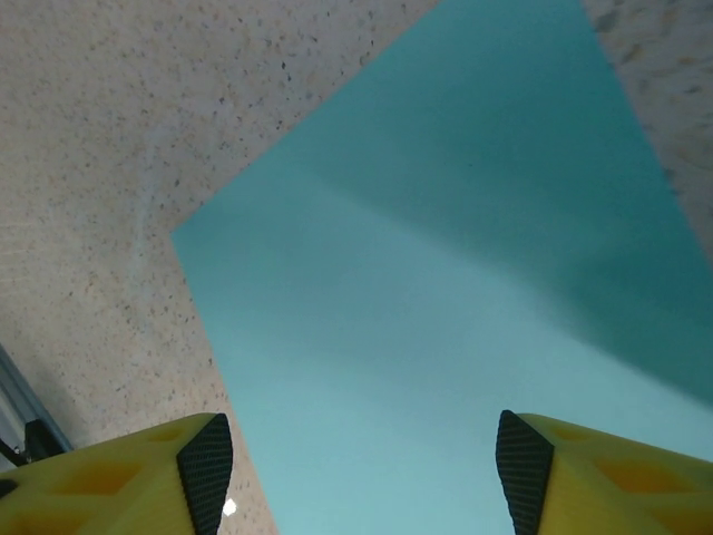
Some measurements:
Q1. What depth does the camera see the point at (31, 208) at in millimetres? Answer in JSON.
A1. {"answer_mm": 320}

Q2. the camera and the point at (100, 48) more than 500mm apart? Answer in JSON.
A2. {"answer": false}

Q3. How far do you reckon the point at (35, 107) is from the point at (211, 290) in millimetres? Answer in JSON.
A3. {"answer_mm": 206}

Q4. Work out whether the point at (211, 290) or the point at (643, 224) is the more distant one. Answer in JSON.
A4. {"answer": "point at (211, 290)"}

Q5. Along the optical axis, what's the offset from the point at (533, 508) to the point at (260, 93) in millimetres? Answer in JSON.
A5. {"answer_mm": 91}

Q6. From where this photo was taken, how far away is the point at (35, 107) in millimetres? Answer in JSON.
A6. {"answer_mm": 288}

Q7. what is distance between the point at (100, 48) and the point at (643, 224)
(Unit: millimetres) Answer in JSON.
A7. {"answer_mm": 263}

